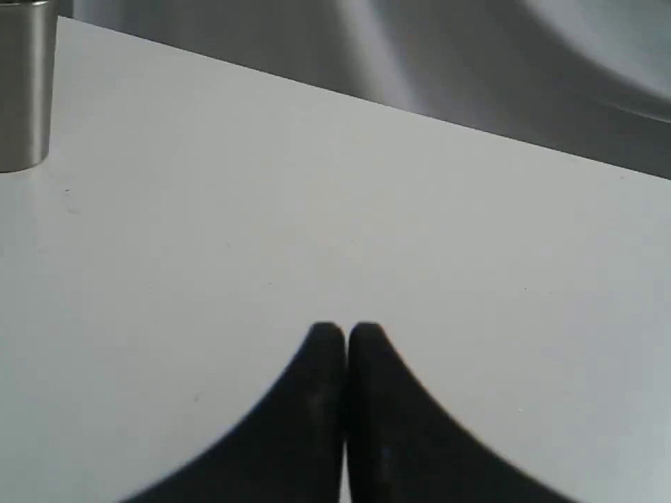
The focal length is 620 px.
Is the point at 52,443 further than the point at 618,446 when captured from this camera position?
No

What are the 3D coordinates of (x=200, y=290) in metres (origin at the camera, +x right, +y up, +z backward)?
(-0.084, -0.025, -0.392)

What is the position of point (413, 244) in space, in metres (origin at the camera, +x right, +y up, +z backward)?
(0.062, 0.006, -0.494)

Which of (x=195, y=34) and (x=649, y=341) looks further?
(x=195, y=34)

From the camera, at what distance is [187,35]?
1.293 meters

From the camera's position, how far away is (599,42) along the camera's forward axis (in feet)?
4.000

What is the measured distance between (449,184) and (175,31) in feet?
2.996

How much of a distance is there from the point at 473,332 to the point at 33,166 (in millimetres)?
334

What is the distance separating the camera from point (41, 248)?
0.389 metres

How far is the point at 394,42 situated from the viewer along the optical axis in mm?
1252

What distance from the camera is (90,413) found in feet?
1.000

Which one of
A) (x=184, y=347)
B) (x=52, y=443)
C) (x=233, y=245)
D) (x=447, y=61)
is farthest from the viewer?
(x=447, y=61)

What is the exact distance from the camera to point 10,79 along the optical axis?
40.0 centimetres

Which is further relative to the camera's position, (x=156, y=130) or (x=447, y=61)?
(x=447, y=61)

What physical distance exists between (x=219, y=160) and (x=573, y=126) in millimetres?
1011

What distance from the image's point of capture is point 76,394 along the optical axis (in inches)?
12.26

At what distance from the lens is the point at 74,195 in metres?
0.439

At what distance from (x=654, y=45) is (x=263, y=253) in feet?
3.605

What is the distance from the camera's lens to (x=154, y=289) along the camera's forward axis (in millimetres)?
383

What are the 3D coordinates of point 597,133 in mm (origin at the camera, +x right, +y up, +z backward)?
(555, 251, -1319)

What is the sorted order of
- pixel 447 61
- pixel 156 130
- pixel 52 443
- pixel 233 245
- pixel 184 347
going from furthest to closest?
pixel 447 61 → pixel 156 130 → pixel 233 245 → pixel 184 347 → pixel 52 443

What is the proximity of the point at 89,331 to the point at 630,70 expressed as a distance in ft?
3.998

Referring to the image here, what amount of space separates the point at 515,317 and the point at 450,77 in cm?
93.7
